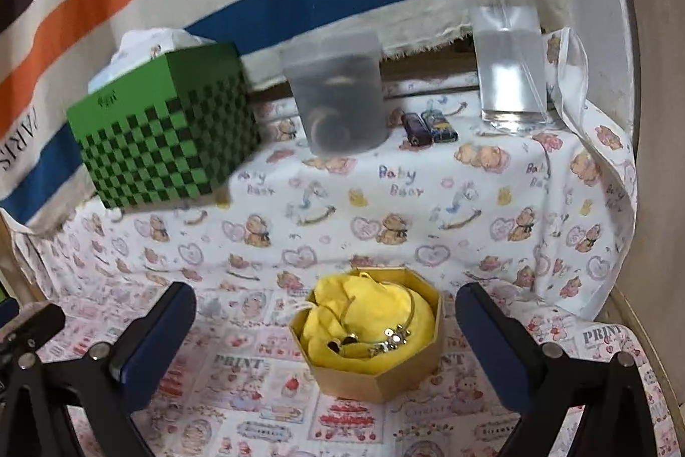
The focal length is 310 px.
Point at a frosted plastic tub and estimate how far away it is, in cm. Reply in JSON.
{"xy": [336, 97], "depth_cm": 25.1}
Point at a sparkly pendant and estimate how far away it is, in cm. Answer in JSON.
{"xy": [391, 339], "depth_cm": 22.3}
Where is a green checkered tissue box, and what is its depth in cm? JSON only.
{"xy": [163, 128], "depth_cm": 23.7}
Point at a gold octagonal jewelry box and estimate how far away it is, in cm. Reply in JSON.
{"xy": [374, 368], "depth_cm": 18.9}
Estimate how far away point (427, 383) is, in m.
0.193
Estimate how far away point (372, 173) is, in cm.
25.2
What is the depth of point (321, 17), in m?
0.295
